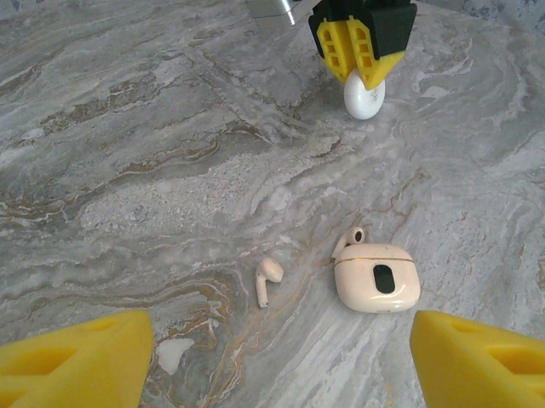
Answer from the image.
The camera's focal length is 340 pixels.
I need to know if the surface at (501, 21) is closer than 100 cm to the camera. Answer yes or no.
Yes.
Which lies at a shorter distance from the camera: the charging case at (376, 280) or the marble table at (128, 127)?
Should be the charging case.
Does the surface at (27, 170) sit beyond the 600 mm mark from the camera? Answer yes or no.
No.
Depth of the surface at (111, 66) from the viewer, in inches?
The camera is 14.1 in from the surface at (111, 66).
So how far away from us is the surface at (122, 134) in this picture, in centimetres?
29.8 cm.
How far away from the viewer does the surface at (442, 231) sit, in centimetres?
25.9 cm.
